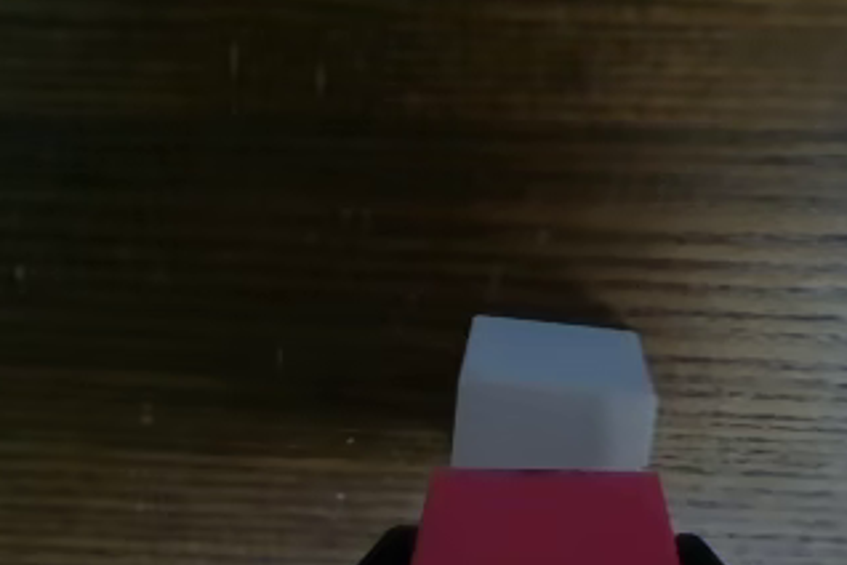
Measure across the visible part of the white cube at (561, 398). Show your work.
Real size ≈ 2.5 cm
Opposite edges: (459, 390), (653, 407)
Apparent size = sqrt((653 - 459)^2 + (407 - 390)^2) = 195 px
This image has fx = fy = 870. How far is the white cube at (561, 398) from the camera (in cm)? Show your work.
Depth = focal length * real size / apparent size = 870 * 2.5 / 195 = 11.2 cm
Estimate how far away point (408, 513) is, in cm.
14.4
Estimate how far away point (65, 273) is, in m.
0.134
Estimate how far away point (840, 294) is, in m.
0.135
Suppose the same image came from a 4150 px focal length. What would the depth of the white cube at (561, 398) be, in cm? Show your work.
Depth = focal length * real size / apparent size = 4150 * 2.5 / 195 = 53.2 cm
